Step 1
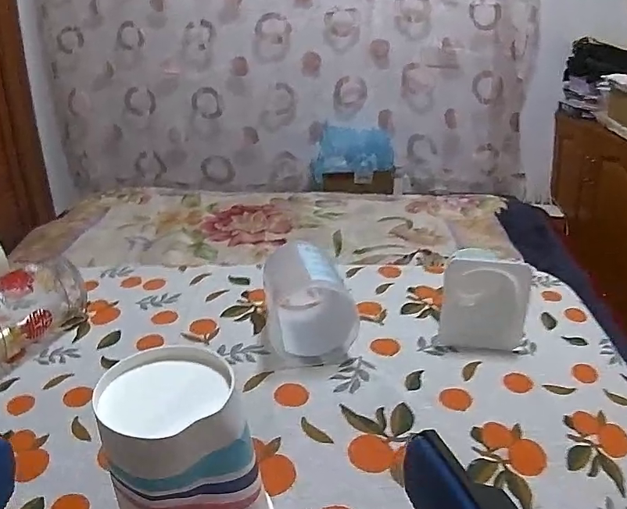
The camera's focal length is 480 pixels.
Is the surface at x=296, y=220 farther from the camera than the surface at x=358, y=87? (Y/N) N
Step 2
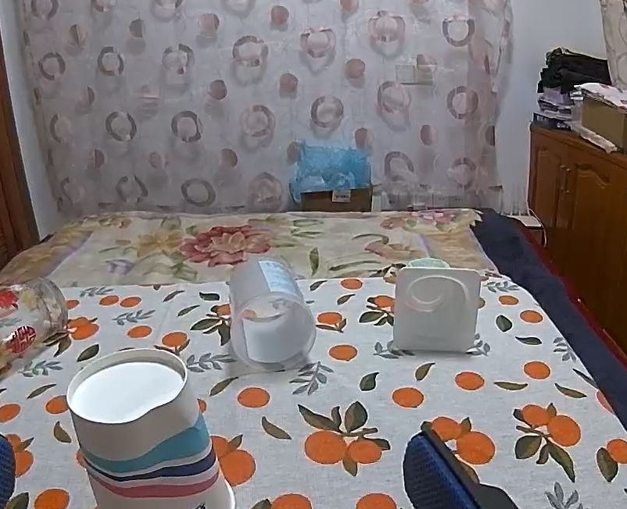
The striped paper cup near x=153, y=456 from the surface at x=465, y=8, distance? 2.25 metres
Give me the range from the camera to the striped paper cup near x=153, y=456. 0.17 metres
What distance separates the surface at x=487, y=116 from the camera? 2.07 metres
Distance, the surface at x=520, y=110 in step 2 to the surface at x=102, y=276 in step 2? 1.98 metres
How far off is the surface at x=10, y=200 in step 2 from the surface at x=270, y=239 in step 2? 0.83 metres
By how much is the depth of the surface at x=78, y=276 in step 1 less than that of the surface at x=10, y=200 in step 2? 0.94 metres
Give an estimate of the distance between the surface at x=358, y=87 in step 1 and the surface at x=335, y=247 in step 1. 1.17 metres
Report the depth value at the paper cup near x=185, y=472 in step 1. 0.15 metres
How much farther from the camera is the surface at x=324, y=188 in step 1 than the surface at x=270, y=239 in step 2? 0.65 metres
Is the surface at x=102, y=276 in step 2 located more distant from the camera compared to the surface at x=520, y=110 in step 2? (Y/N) N
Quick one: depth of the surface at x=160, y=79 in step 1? 2.05 metres
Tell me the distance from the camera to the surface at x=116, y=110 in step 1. 2.10 metres
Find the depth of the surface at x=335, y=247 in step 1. 1.17 metres
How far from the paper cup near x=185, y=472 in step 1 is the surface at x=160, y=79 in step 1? 2.20 metres
